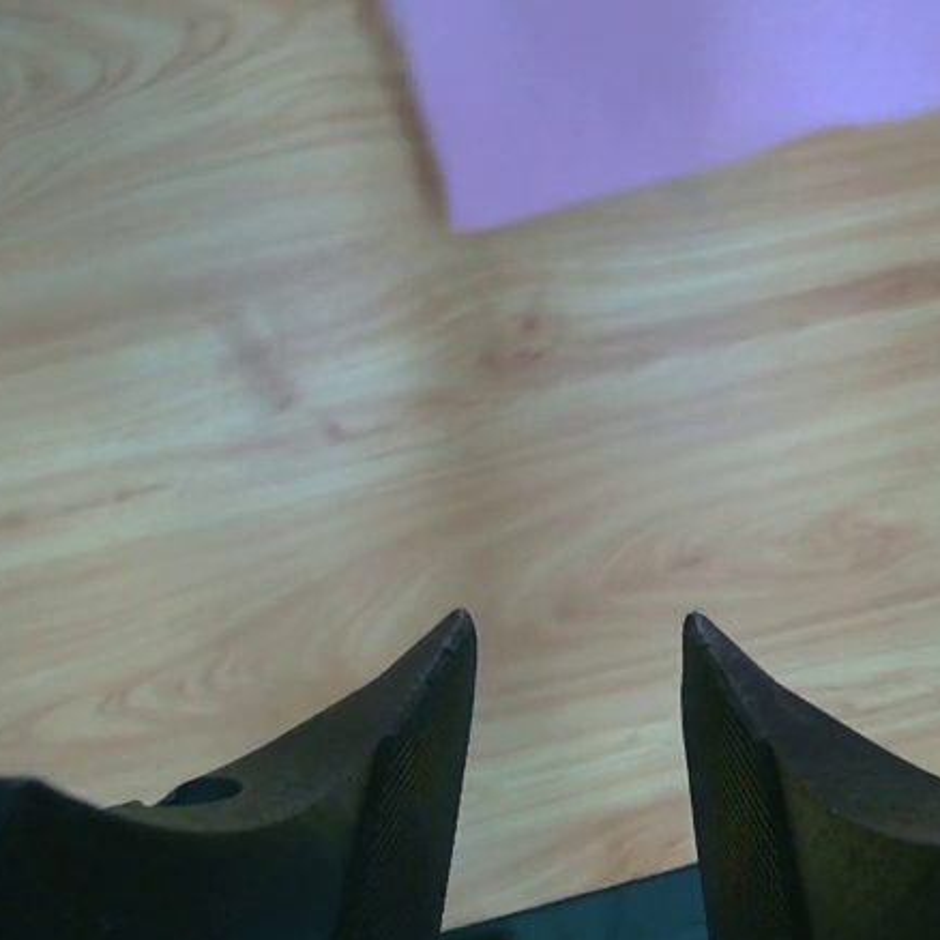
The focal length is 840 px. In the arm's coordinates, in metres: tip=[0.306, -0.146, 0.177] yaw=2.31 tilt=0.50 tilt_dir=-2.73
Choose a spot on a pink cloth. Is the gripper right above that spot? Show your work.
Pink cloth: at (556, 101)
Where the gripper would land: (501, 402)
Gap right in the picture ≈ 0.019 m
Gap up in the picture ≈ 0.098 m
Picture right, in the arm's axes = (cos(yaw), sin(yaw)) = (cos(2.31), sin(2.31)) = (-0.674, 0.739)
Picture up, in the arm's axes = (-sin(yaw), cos(yaw)) = (-0.739, -0.674)
Move = gap right × picture right + gap up × picture up = 0.019 × (-0.674, 0.739) + 0.098 × (-0.739, -0.674) = (-0.085, -0.052) m
Goal = tip + move = (0.306, -0.146) + (-0.085, -0.052) = (0.221, -0.198) m
Distance to move = √((-0.085)² + (-0.052)²) = 0.100 m
Lined up (within 0.02 m)? 0.100 ≥ 0.02, so no
